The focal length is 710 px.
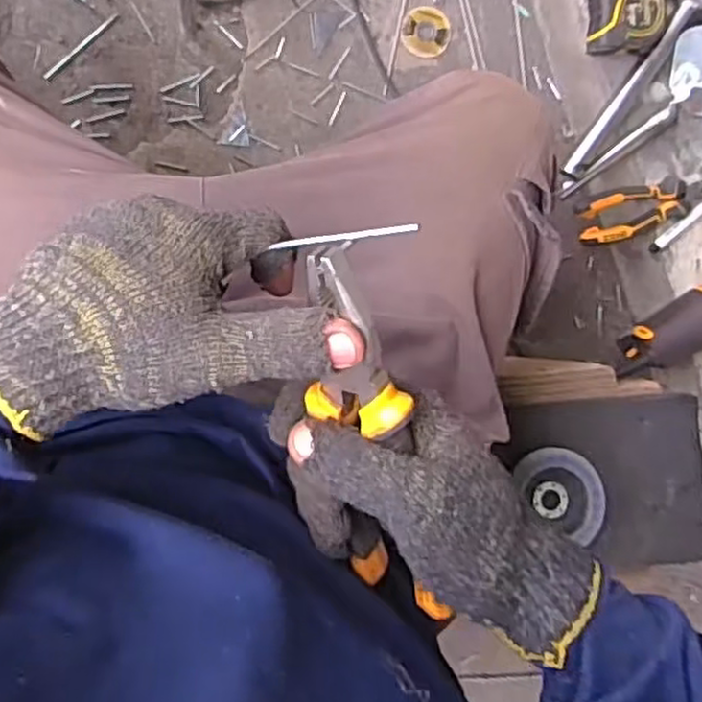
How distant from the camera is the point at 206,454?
0.41 metres

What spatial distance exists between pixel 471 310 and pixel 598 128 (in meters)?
0.43

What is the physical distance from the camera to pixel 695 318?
32.34 inches

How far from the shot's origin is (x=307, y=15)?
797 mm

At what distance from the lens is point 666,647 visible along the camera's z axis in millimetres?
332

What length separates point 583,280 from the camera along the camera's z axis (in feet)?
3.07

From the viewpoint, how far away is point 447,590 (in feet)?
1.05

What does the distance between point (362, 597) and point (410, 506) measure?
0.10 metres

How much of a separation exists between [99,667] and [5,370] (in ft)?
0.38

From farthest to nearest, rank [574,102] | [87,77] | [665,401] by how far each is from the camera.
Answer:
[574,102], [87,77], [665,401]

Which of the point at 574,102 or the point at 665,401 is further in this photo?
the point at 574,102

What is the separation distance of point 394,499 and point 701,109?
705 millimetres

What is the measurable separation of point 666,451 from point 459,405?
253 mm

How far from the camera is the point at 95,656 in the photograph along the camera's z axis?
28.5 centimetres

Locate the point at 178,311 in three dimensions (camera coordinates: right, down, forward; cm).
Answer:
(-7.3, -1.9, 28.6)

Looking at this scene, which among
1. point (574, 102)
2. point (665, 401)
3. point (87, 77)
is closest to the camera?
point (665, 401)

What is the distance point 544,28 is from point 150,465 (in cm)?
74.2

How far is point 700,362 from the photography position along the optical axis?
89.0 cm

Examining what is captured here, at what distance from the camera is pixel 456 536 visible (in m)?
0.31

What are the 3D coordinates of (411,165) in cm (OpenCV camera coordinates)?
(4.1, -14.0, 50.9)

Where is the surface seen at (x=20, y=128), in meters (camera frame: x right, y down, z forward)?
(-0.240, -0.161, 0.464)

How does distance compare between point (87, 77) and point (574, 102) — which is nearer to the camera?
point (87, 77)
